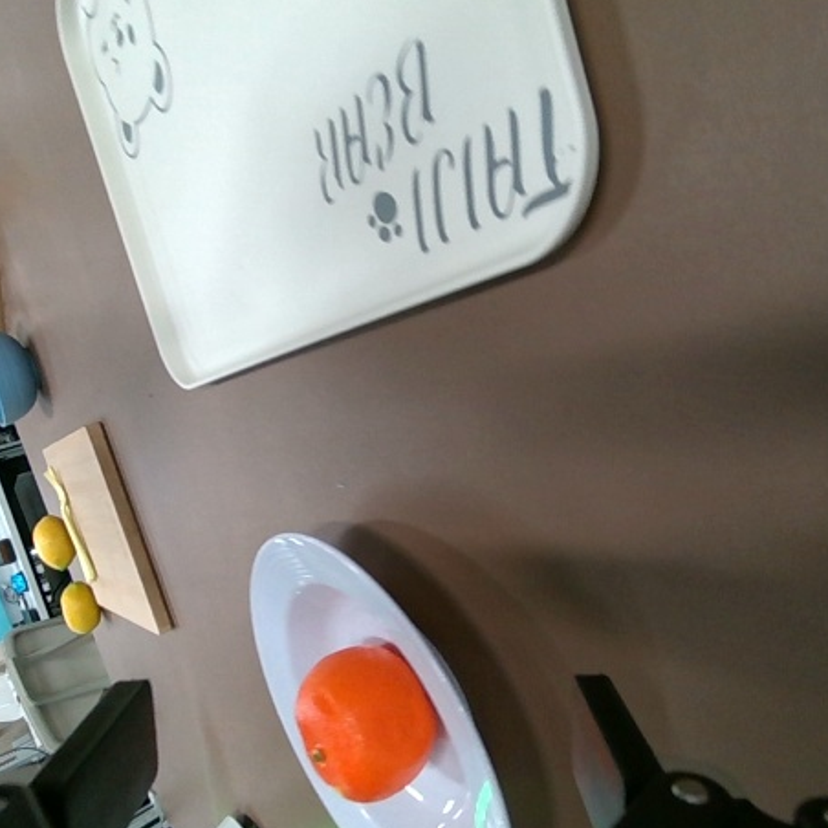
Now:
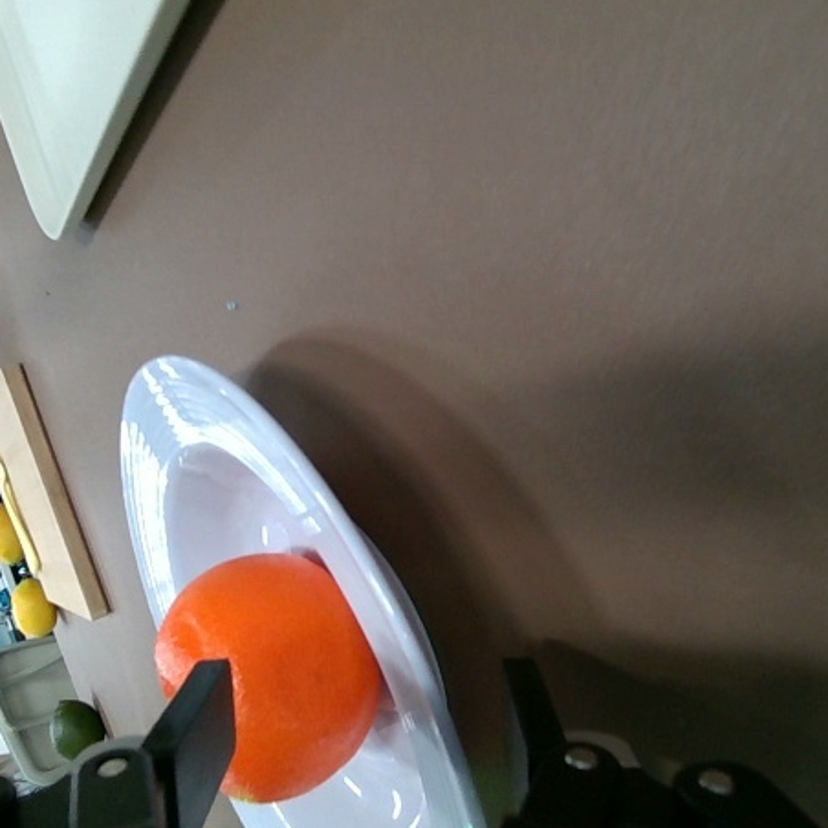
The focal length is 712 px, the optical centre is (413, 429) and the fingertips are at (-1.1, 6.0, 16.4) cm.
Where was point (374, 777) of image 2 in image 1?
[429, 783]
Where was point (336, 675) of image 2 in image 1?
[414, 727]
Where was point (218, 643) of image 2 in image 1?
[347, 712]
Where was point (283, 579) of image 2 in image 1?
[380, 669]
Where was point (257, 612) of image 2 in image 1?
[368, 692]
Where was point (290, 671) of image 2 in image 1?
[389, 727]
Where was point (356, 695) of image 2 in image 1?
[425, 739]
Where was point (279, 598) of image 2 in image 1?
[380, 682]
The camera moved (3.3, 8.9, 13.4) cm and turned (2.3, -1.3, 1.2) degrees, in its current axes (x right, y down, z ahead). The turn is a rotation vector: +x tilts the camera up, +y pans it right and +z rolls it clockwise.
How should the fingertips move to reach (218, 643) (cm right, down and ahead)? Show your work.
Match in image 1: (347, 712)
Lens distortion: small
With the camera's turn undone = (347, 712) rotated by (-2.3, 1.3, -1.2) degrees = (369, 746)
Parallax in x = 369 - 218 = 151 px
Pixels from centre = 369 - 413 = -44 px
Depth = (focal length · move right - pixels from centre · move ahead) / parallax = (712 · 3.3 - (-44) · 13.4) / 151 = (2349.6 - (-589.6)) / 151 = 2939.2 / 151 = 19.5 cm
Right of the camera = (x - centre x) · depth / focal length = (218 - 413) · 19.5 / 712 = -5.3 cm
Down from the camera = (y - centre y) · depth / focal length = (643 - 429) · 19.5 / 712 = 5.9 cm
Offset = (right, down, depth) - fingertips = (-5.3, 5.9, 19.5) - (-1.1, 6.0, 16.4) = (-4.2, -0.1, 3.1) cm
If I closed now, would that point be between the fingertips? no
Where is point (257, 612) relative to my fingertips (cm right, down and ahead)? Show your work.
Match in image 1: (368, 692)
Lens distortion: small
With the camera's turn undone = (368, 692) rotated by (-2.3, 1.3, -1.2) degrees = (390, 725)
Parallax in x = 390 - 257 = 133 px
Pixels from centre = 390 - 413 = -23 px
Depth = (focal length · move right - pixels from centre · move ahead) / parallax = (712 · 3.3 - (-23) · 13.4) / 133 = (2349.6 - (-308.2)) / 133 = 2657.8 / 133 = 20.0 cm
Right of the camera = (x - centre x) · depth / focal length = (257 - 413) · 20.0 / 712 = -4.4 cm
Down from the camera = (y - centre y) · depth / focal length = (612 - 429) · 20.0 / 712 = 5.1 cm
Offset = (right, down, depth) - fingertips = (-4.4, 5.1, 20.0) - (-1.1, 6.0, 16.4) = (-3.3, -0.9, 3.6) cm
If I closed now, would that point be between the fingertips? no
